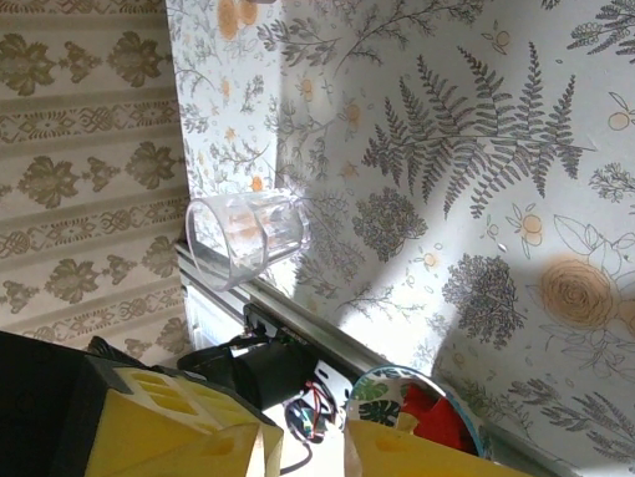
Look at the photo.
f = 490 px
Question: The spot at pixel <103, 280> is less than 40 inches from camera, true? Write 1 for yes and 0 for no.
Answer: 1

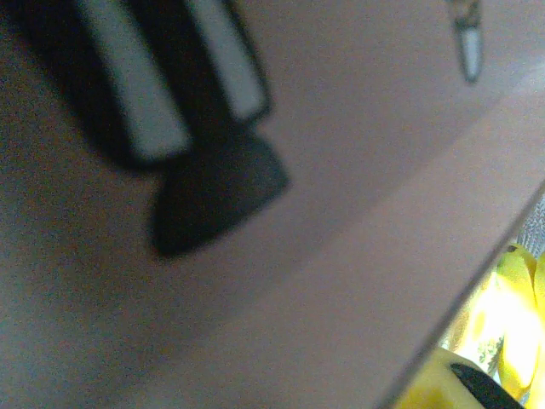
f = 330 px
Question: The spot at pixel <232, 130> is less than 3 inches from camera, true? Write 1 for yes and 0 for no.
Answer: 0

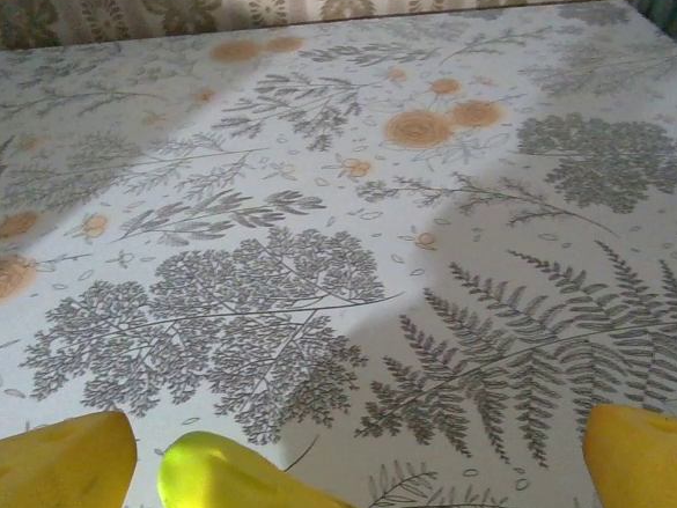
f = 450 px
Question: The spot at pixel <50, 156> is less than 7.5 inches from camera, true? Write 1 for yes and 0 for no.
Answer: 0

